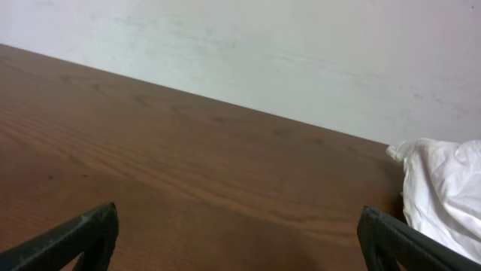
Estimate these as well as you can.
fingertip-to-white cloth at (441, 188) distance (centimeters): 32.2
